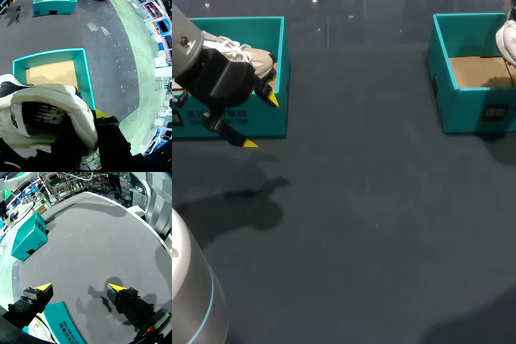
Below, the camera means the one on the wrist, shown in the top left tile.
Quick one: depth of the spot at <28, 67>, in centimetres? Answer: 30.6 cm.
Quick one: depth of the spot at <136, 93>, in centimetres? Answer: 182.4 cm.
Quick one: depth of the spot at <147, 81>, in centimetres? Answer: 229.2 cm.
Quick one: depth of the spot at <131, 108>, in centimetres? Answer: 170.7 cm.
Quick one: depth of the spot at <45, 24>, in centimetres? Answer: 32.1 cm.
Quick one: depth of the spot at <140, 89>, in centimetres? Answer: 199.8 cm.
